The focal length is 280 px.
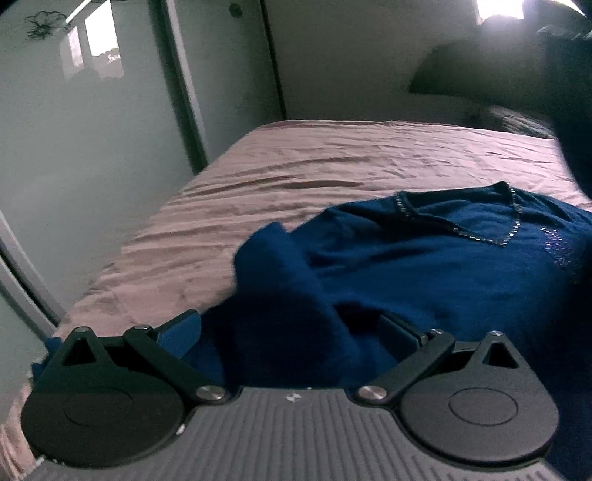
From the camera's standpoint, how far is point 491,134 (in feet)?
1.686

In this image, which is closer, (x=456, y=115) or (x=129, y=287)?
(x=129, y=287)

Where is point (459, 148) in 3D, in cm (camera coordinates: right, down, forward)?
(33.3, -20.0, 44.9)

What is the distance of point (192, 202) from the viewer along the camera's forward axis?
391mm

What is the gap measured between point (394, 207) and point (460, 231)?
0.264 ft

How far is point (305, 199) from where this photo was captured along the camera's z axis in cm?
34.9

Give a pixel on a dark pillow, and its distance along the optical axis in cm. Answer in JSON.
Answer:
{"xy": [480, 74], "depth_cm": 93.1}

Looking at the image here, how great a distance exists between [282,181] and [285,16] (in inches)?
52.19

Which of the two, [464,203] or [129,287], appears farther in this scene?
[464,203]

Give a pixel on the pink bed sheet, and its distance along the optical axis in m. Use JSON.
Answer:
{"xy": [277, 177], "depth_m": 0.405}

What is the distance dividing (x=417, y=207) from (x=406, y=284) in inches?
4.74

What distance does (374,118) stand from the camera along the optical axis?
131.6 centimetres

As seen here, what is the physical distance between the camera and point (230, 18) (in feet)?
2.812

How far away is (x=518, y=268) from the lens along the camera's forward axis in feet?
0.689

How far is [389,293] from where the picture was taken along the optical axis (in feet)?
0.712

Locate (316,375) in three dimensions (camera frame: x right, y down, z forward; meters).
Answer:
(0.014, 0.077, 0.153)

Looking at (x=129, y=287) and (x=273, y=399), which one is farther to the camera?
(x=129, y=287)

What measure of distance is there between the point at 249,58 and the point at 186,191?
102.8 centimetres

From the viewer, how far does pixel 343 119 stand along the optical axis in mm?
1378

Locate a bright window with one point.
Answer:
[500,11]
